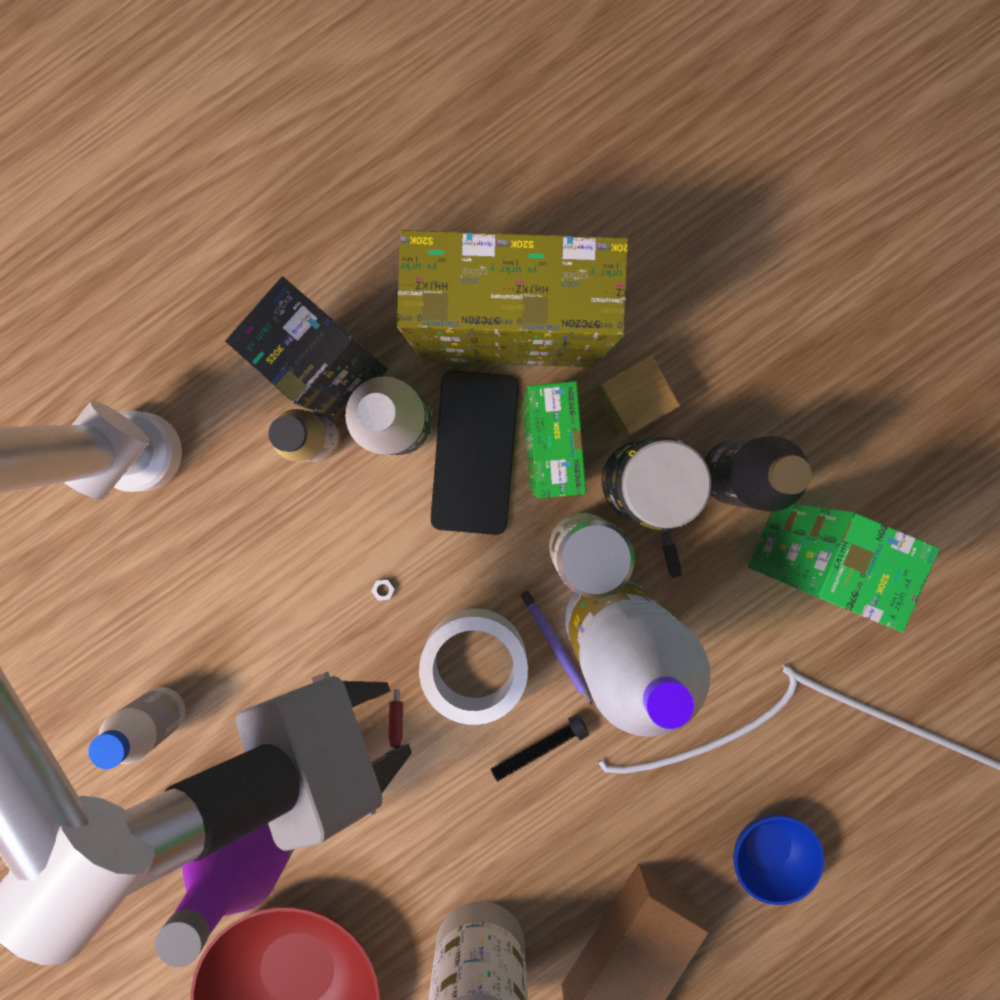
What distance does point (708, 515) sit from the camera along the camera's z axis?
0.877m

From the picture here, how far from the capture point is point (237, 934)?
86.7 cm

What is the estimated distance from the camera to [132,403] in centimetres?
87.2

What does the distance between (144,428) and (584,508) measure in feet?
1.385

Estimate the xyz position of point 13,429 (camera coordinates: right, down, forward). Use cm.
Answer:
(-32.7, -4.7, 60.4)

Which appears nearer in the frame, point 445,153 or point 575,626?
point 575,626

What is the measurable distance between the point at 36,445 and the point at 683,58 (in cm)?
67.0

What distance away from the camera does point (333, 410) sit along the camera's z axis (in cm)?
79.8

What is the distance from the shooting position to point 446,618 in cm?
87.0

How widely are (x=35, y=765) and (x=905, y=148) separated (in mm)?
882

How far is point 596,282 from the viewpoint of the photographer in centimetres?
64.6

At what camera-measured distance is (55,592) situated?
2.887 feet

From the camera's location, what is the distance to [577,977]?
86.9 centimetres

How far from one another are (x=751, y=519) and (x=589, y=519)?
0.652 feet

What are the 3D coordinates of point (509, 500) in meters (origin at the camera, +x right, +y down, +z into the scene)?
(0.009, 0.000, 0.876)

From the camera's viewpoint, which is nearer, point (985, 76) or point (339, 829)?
point (339, 829)

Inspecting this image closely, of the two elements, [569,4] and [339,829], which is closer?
[339,829]
